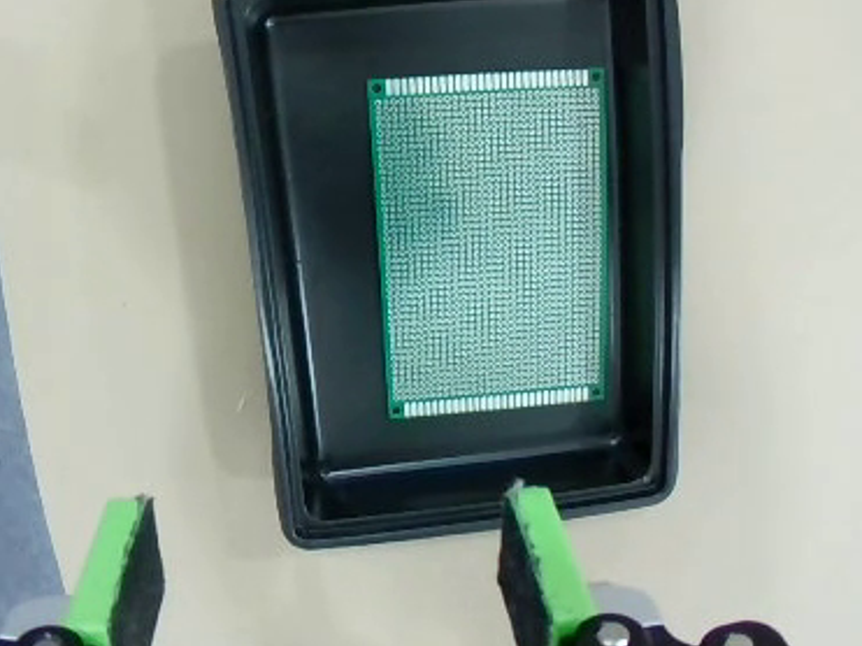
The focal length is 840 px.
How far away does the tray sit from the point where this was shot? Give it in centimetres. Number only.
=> 28.2
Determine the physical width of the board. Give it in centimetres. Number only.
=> 7.9
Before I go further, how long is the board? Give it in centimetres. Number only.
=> 11.9
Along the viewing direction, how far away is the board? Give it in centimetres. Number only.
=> 28.1
